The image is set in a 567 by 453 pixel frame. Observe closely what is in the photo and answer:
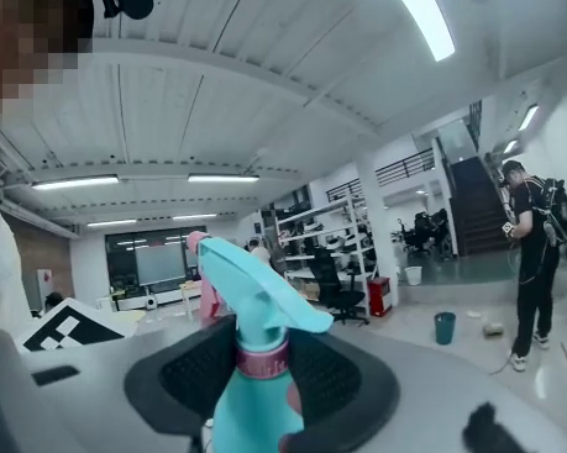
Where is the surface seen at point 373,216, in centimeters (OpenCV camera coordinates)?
(154.4, -16.8, 308.5)

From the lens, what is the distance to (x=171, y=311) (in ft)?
15.201

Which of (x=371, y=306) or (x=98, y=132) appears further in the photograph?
(x=371, y=306)

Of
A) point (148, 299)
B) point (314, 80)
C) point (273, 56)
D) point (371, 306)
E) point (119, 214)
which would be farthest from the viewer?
point (148, 299)

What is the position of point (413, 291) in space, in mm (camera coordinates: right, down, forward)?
(2132, 1052, 2691)

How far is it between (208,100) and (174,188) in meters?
2.580

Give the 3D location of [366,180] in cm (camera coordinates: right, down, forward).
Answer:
(146.6, -79.9, 316.1)

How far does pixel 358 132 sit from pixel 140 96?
10.637ft

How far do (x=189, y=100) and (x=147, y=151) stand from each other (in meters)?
1.136

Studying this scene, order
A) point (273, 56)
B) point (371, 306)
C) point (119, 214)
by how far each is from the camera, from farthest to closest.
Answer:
point (119, 214) > point (371, 306) > point (273, 56)

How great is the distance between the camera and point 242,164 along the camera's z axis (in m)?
3.412

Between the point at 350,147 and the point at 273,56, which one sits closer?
the point at 273,56

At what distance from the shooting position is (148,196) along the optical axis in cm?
367.7

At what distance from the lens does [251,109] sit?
200.2 cm

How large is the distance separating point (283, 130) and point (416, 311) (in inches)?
130.11

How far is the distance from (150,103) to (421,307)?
4.408 metres

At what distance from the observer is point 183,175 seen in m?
2.792

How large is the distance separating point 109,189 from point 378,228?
5073 millimetres

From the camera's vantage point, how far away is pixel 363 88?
192.4cm

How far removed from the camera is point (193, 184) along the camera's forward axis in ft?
12.214

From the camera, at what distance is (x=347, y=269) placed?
10.981 feet

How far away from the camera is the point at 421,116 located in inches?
92.37

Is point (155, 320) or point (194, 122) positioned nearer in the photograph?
point (194, 122)
